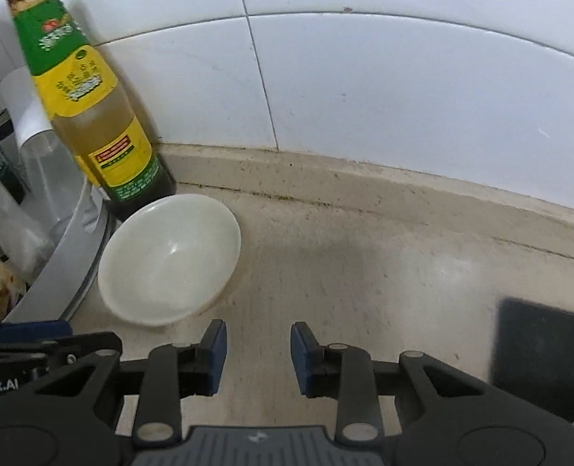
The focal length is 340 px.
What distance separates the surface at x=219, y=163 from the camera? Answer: 32.0 cm
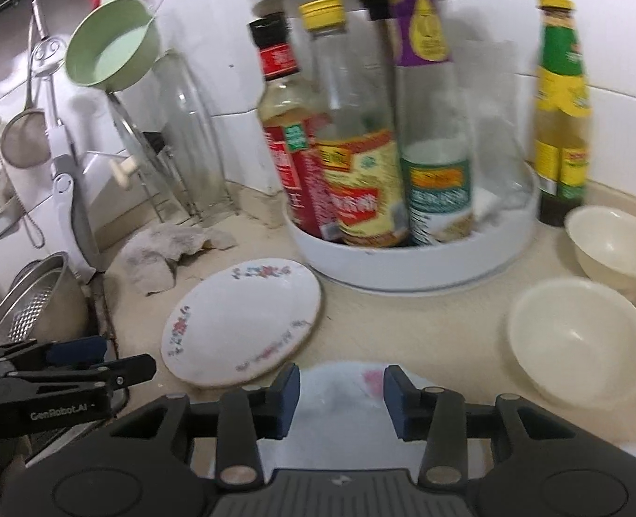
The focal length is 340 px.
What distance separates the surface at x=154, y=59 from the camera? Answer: 45.6 cm
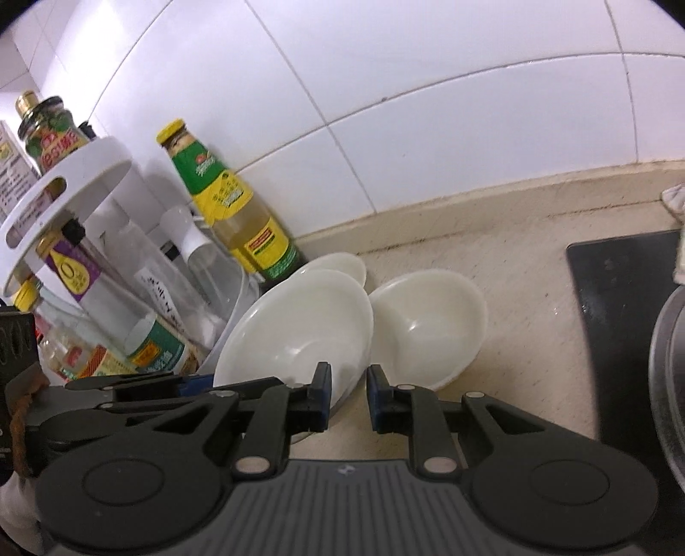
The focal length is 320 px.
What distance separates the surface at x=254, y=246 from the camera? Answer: 36.4 cm
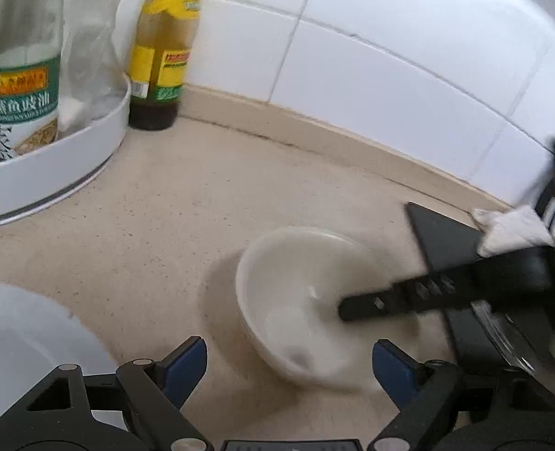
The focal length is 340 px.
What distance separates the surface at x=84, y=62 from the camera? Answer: 25.9 cm
